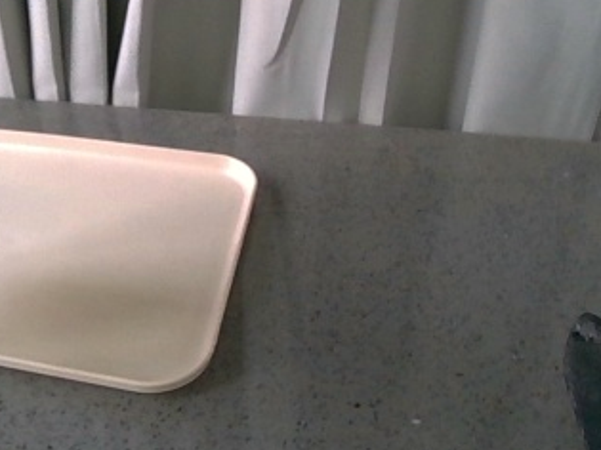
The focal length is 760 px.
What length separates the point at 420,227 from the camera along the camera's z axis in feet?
1.770

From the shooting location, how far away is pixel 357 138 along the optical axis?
635 millimetres

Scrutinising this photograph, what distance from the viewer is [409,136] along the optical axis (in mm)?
644

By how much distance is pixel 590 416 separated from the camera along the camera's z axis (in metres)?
0.102

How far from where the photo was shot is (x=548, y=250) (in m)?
0.531

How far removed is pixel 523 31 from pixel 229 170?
24.3 cm

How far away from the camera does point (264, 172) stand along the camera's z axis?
581mm

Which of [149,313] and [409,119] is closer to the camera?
[149,313]

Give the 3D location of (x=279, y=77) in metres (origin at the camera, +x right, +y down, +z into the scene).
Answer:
(-0.018, -0.121, 0.617)

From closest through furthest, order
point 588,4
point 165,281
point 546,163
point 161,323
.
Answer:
point 161,323, point 165,281, point 588,4, point 546,163

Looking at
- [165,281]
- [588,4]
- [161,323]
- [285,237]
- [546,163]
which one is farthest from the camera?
[546,163]

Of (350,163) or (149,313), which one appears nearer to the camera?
(149,313)

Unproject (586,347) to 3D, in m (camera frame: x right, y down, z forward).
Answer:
(0.036, 0.015, 0.103)

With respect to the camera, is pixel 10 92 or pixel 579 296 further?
pixel 10 92

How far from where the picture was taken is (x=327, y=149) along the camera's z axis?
61.7 cm

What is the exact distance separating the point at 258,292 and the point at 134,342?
8.5 cm

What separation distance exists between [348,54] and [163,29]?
0.153 meters

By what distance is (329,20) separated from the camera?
57.3 cm

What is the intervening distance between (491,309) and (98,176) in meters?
0.289

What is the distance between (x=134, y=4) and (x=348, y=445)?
1.222 ft

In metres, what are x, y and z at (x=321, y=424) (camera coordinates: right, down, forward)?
(0.009, 0.100, 0.398)

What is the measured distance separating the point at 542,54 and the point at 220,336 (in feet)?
1.102

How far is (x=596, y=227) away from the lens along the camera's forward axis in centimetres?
55.6
